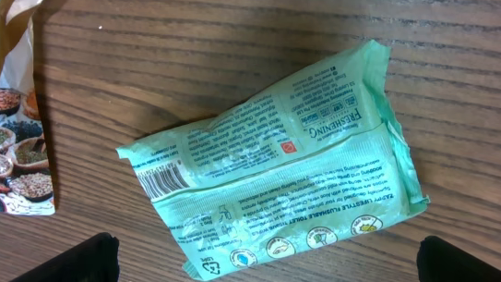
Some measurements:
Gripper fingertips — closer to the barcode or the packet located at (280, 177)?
the packet
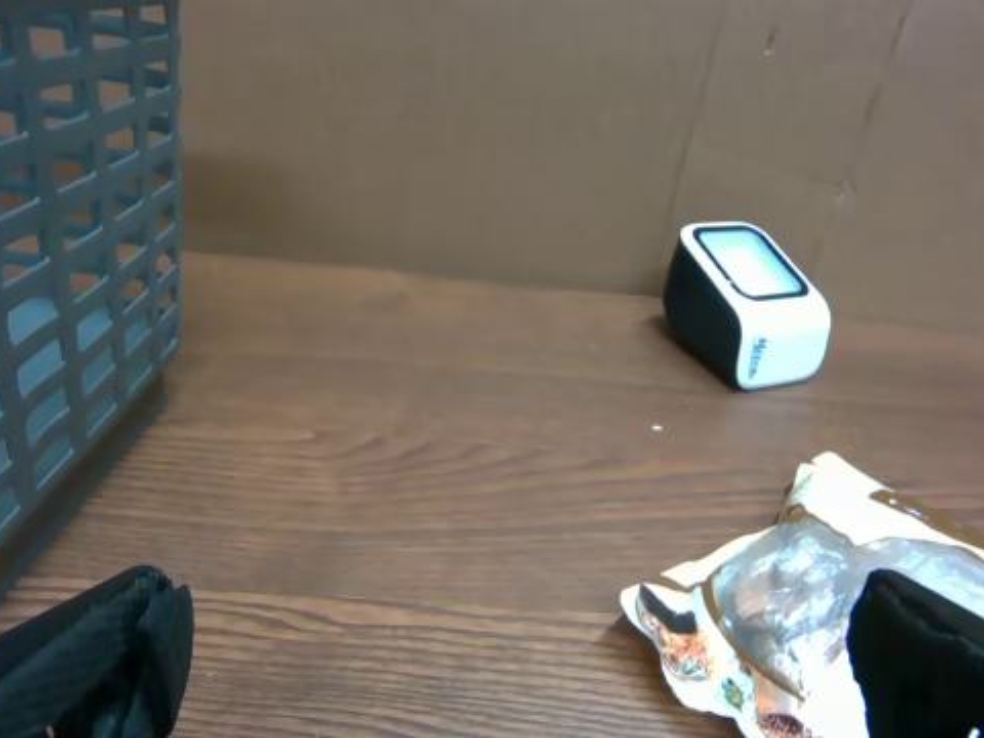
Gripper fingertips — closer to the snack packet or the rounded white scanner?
the snack packet
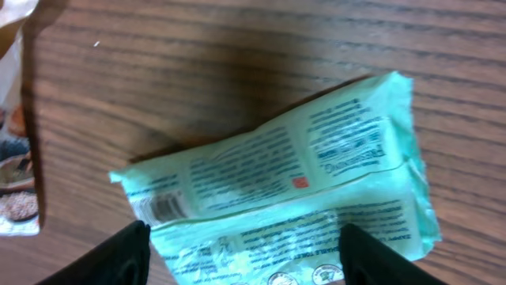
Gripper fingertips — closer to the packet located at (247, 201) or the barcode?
the packet
